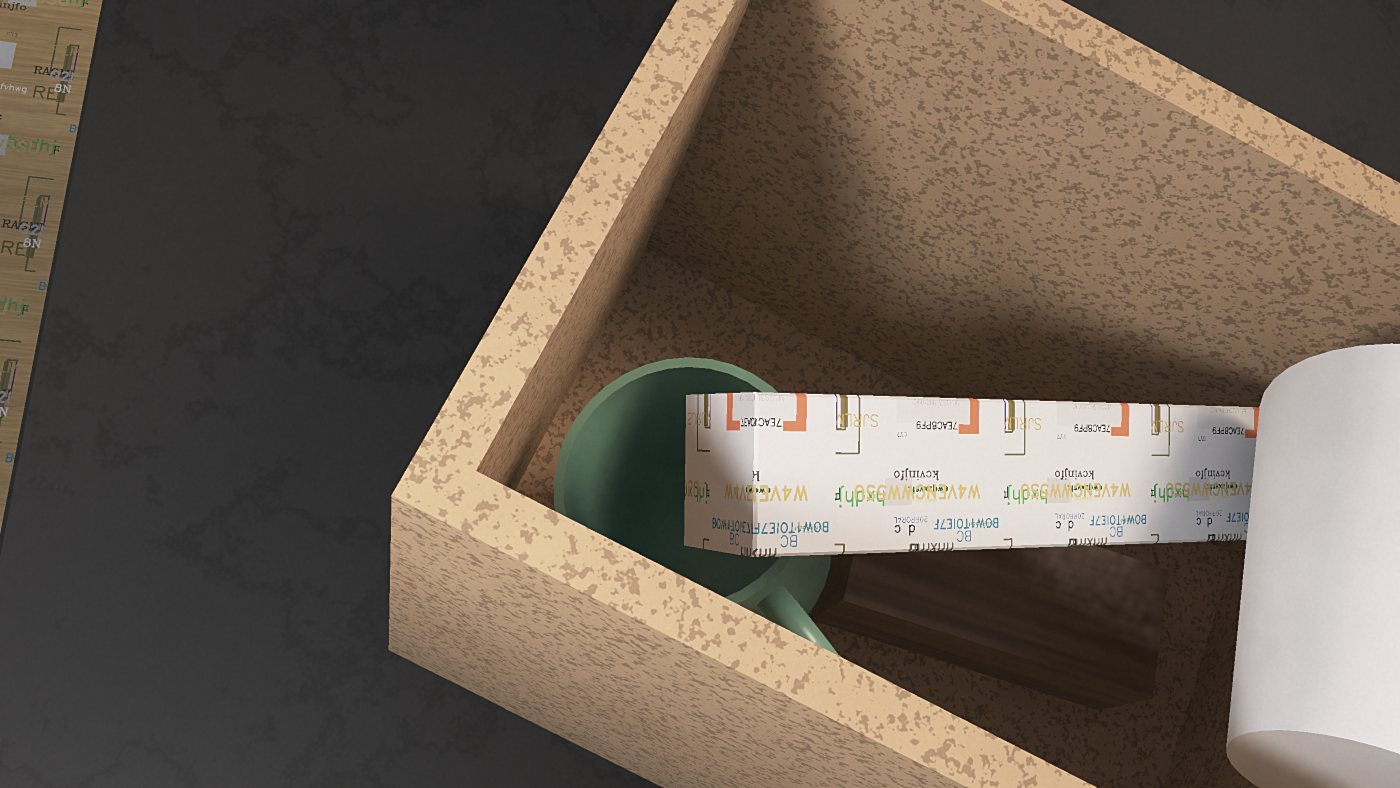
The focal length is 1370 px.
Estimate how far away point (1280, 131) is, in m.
0.365
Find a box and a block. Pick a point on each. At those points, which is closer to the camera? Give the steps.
Box: pixel (959, 473), depth ~ 36.5 cm
Block: pixel (1012, 614), depth ~ 49.5 cm
Comparison: 36.5 < 49.5
Closer: box
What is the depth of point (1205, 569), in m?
0.563
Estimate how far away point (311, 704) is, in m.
0.475
